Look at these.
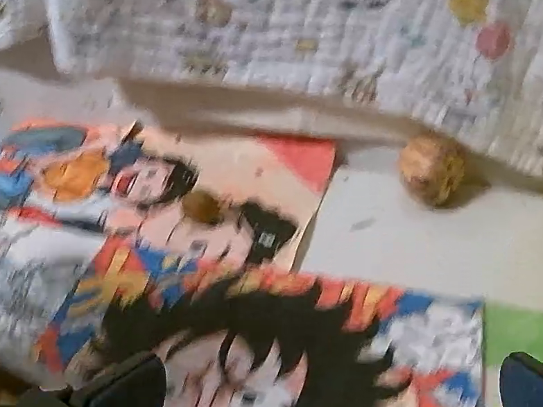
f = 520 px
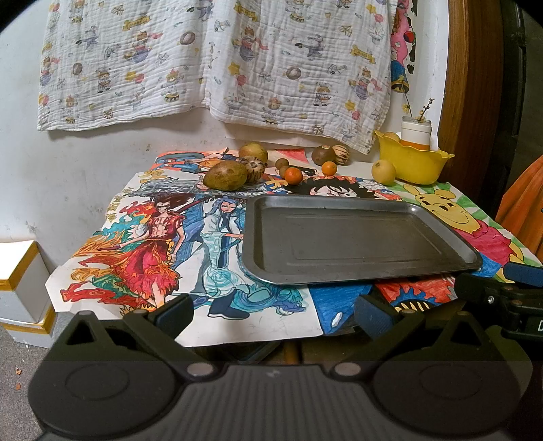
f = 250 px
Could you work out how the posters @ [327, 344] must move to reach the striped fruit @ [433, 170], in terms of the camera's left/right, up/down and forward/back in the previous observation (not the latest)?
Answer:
7.8 cm to the right, 11.0 cm up and 9.3 cm forward.
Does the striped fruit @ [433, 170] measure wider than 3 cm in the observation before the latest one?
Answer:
Yep.
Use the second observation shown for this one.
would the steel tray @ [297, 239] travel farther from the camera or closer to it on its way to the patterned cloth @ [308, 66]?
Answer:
Farther.
